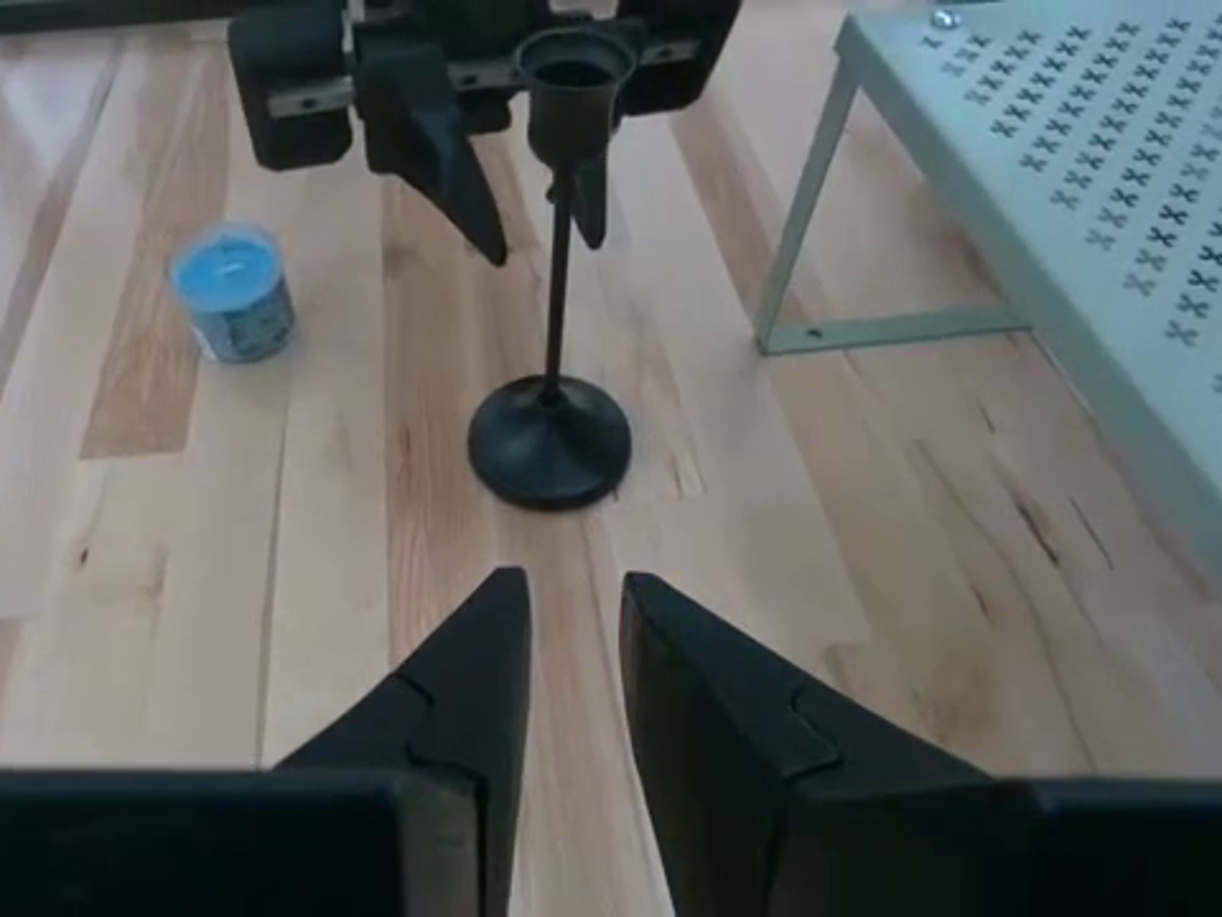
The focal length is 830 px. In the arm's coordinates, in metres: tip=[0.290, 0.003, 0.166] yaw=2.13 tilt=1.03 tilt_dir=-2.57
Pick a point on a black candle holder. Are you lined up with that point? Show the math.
Black candle holder: at (551, 431)
Going straight down, the gripper lands at: (546, 895)
Error right in the image ≈ 0.007 m
Error up in the image ≈ 0.166 m
Image right, in the arm's axes = (cos(yaw), sin(yaw)) = (cos(2.13), sin(2.13)) = (-0.531, 0.848)
Image up, in the arm's axes = (-sin(yaw), cos(yaw)) = (-0.848, -0.531)
Move = error right · image right + error up · image up = 0.007 · (-0.531, 0.848) + 0.166 · (-0.848, -0.531) = (-0.144, -0.082) m
Target = tip + move = (0.290, 0.003) + (-0.144, -0.082) = (0.146, -0.079) m
Length of the move = √((-0.144)² + (-0.082)²) = 0.166 m
Lined up (within 0.02 m)? 0.166 ≥ 0.02, so no
